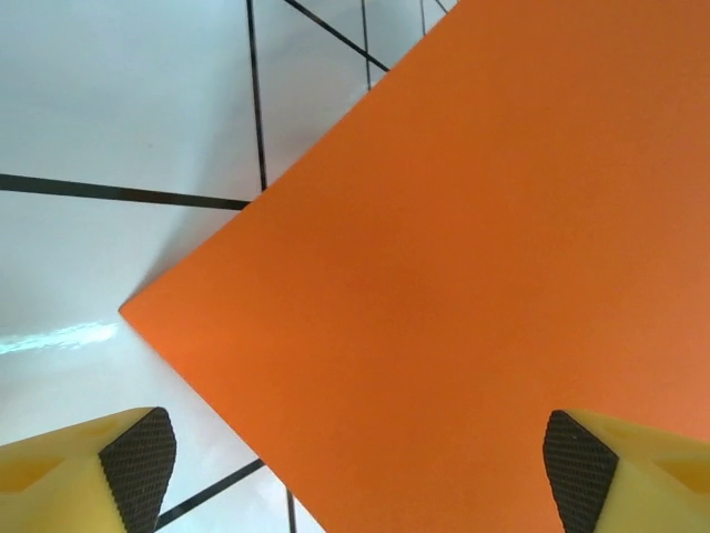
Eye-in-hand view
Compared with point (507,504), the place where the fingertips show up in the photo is higher.
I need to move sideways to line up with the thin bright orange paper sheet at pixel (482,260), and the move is 32 mm to the right.
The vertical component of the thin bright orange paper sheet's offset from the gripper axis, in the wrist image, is 23 mm up.
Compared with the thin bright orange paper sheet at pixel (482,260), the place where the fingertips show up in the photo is lower.
